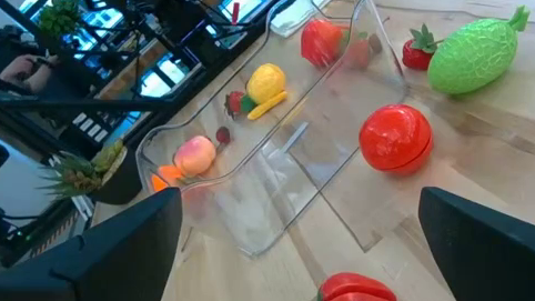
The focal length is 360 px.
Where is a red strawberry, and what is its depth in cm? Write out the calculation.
Location: (420, 47)
Endpoints: (411, 68), (427, 29)
Size in the image = sqrt((427 - 411)^2 + (68 - 29)^2) = 42 px
Physical size: about 3.8 cm
Distance = focal length * physical size / size in the image = 360 * 3.8 / 42 = 32.6 cm
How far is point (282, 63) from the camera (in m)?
0.571
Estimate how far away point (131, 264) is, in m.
0.075
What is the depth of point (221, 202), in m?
0.416
